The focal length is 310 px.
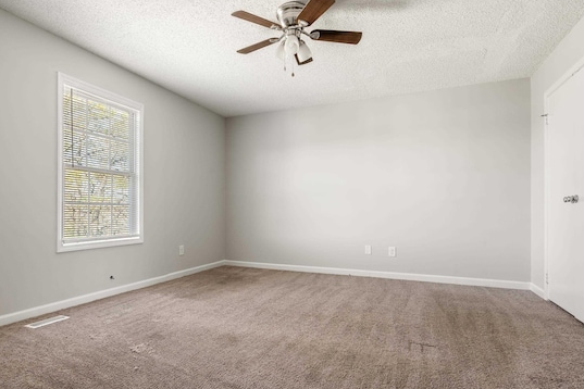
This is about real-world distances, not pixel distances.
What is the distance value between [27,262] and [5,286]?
0.23 meters

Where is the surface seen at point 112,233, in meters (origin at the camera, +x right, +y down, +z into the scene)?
(-2.02, 0.44, 3.41)

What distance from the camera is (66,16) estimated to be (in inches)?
101

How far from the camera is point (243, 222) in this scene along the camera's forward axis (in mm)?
5287

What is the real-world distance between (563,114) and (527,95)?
3.41 ft

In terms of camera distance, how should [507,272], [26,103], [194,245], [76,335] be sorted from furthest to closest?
[194,245] > [507,272] > [26,103] > [76,335]

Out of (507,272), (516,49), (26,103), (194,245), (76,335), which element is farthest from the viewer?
(194,245)

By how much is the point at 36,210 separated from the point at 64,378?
1688 millimetres

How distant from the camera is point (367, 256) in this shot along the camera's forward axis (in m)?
4.50

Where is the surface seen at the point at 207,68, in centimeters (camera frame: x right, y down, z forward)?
(-97, -141, 357)

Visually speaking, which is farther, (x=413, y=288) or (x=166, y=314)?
(x=413, y=288)

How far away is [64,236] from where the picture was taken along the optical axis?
2891 millimetres

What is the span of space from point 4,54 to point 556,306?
5398 millimetres

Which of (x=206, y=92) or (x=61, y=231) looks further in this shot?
(x=206, y=92)

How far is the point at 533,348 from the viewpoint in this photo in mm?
2128

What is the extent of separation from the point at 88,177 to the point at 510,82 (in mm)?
4975

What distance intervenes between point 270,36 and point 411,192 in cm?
271

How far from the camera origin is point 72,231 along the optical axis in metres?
2.97

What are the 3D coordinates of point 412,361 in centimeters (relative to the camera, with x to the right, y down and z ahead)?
(74, 103, 191)

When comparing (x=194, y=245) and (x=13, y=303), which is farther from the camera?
(x=194, y=245)

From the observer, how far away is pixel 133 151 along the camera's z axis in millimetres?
3699

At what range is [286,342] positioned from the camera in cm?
215

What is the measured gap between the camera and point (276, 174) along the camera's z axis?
5.10 metres
